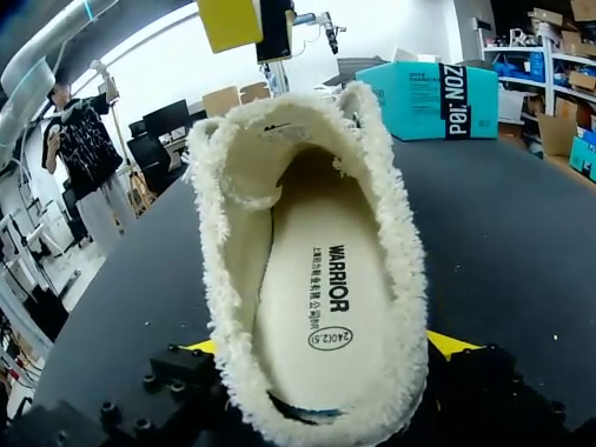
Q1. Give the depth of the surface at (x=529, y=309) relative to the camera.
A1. 8.5 centimetres

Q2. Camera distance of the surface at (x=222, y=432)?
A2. 7.2 centimetres

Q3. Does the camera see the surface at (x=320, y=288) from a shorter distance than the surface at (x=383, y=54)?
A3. yes

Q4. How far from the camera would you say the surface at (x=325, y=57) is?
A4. 259.9 centimetres

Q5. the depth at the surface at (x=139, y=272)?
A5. 21.0 centimetres

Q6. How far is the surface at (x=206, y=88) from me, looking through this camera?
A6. 273.5 centimetres

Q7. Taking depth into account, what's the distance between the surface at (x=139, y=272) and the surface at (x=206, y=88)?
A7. 328.1 centimetres

